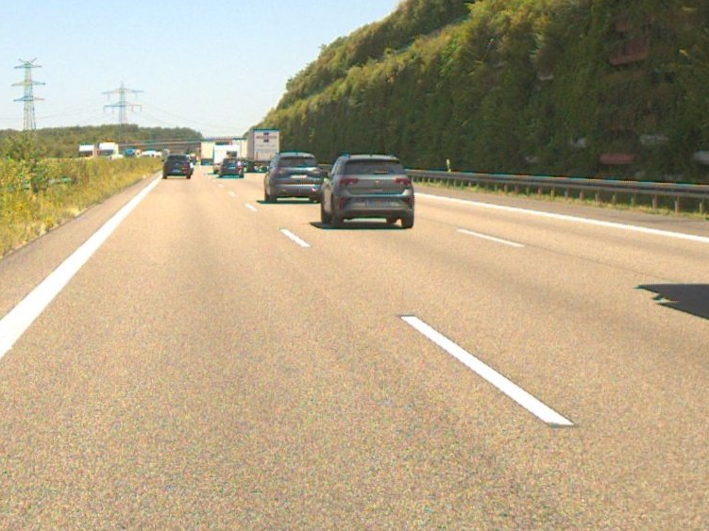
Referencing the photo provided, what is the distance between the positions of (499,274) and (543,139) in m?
49.5

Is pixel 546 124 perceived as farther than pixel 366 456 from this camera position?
Yes

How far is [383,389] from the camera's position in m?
10.2

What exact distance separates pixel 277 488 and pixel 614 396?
11.9 feet

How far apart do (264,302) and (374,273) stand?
4401mm

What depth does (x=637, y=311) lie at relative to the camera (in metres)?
15.4

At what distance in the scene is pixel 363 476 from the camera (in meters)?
7.49

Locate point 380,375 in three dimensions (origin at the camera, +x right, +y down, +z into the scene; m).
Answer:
(0.18, 0.73, 10.87)

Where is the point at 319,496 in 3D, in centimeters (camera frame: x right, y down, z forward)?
(-16, 100, 700)

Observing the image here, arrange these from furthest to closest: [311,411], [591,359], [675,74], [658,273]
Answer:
[675,74]
[658,273]
[591,359]
[311,411]

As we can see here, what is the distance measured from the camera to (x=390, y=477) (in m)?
7.45

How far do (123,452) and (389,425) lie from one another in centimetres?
170

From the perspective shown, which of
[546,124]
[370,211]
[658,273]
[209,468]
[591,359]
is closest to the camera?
[209,468]

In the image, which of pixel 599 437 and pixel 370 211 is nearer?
pixel 599 437

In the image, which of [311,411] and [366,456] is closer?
[366,456]

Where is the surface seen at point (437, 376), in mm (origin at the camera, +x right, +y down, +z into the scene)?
(570, 733, 10786)

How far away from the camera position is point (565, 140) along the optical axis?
216ft

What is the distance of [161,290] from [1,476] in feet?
32.9

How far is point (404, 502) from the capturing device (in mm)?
6960

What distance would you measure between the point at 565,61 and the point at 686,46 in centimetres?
1708

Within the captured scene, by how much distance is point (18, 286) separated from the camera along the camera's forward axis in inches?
691

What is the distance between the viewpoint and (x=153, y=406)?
30.8ft

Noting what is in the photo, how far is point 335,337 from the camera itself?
42.8 feet
